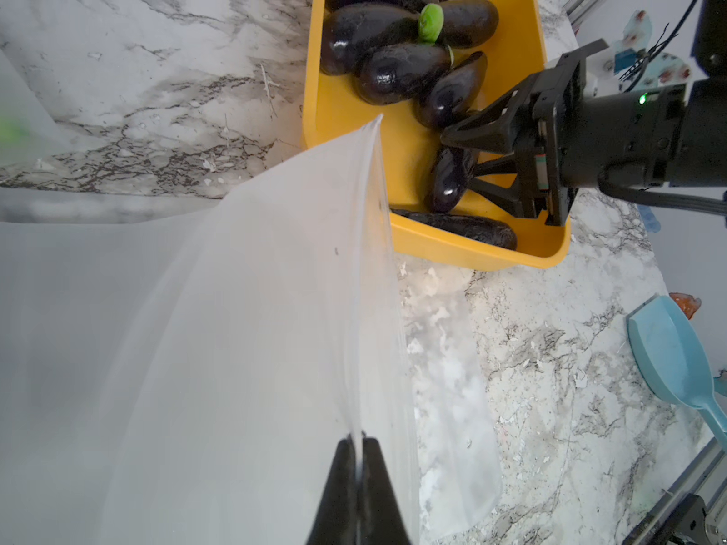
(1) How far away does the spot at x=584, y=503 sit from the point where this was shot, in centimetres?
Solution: 31.3
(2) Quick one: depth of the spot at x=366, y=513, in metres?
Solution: 0.069
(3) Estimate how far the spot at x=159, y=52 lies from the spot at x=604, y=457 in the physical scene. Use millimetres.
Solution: 551
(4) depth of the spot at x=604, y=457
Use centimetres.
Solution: 34.4
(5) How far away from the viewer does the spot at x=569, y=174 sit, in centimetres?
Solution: 20.3
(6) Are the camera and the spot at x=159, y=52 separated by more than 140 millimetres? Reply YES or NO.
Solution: YES.
